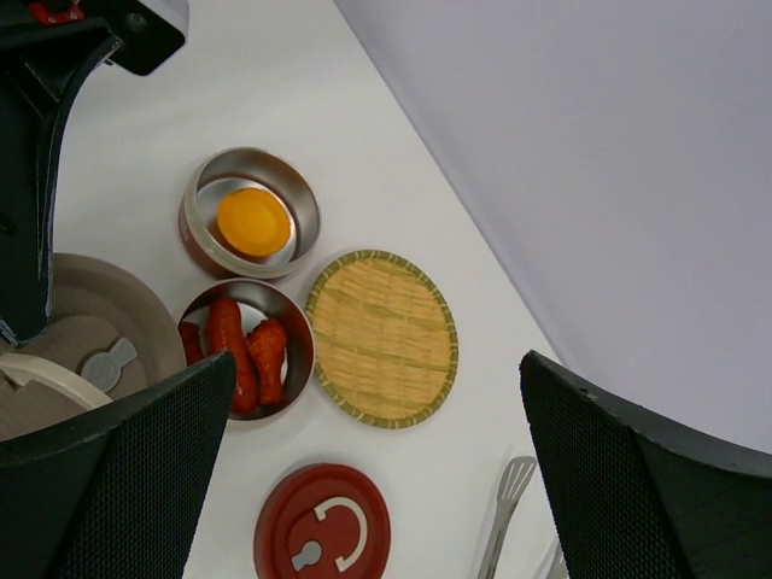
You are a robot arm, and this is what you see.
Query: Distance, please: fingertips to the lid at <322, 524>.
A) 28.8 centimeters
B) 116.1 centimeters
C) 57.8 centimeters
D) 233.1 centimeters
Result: A
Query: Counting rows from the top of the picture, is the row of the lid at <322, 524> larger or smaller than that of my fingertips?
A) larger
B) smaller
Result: A
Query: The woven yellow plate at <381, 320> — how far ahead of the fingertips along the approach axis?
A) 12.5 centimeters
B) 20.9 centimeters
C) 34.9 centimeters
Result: B
